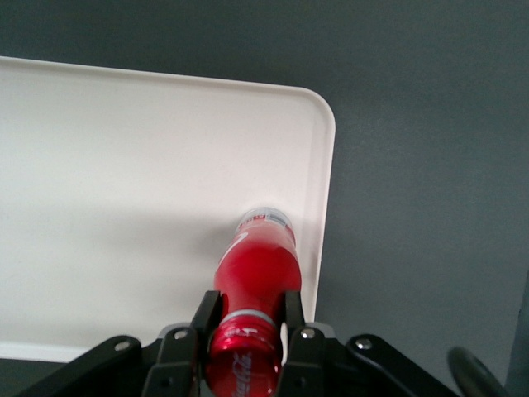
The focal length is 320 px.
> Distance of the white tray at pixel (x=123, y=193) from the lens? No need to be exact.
roughly 0.28 metres
